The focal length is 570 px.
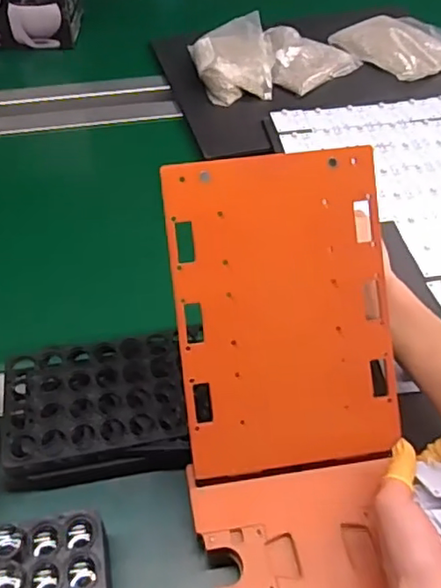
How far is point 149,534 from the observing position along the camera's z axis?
1.530ft

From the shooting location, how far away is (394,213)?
0.686m

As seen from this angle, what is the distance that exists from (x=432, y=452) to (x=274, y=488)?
0.120m

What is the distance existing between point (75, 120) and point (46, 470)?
54.5cm

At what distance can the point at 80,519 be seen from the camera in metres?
0.417

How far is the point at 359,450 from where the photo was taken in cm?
45.8

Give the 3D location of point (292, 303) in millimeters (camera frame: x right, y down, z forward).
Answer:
(53, 6, 438)

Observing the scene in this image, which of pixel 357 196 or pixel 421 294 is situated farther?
pixel 421 294

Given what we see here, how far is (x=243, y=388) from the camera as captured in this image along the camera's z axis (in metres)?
0.437

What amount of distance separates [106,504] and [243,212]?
0.847 feet

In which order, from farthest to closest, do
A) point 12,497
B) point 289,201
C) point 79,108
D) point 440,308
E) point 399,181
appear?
1. point 79,108
2. point 399,181
3. point 440,308
4. point 12,497
5. point 289,201

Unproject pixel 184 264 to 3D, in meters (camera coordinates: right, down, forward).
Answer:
(-0.027, -0.023, 0.417)

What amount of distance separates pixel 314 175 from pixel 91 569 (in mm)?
313

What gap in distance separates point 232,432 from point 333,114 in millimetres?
525

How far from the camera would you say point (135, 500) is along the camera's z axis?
48.0cm

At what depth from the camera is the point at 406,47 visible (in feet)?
2.890

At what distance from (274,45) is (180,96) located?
0.655ft

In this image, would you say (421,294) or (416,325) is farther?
(421,294)

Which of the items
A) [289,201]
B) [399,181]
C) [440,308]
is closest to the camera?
[289,201]

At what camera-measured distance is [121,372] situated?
1.645 feet

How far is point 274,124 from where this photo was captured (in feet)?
2.568

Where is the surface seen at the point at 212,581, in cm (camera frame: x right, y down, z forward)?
(-0.7, 20.9, 44.8)

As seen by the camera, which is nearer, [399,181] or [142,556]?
[142,556]
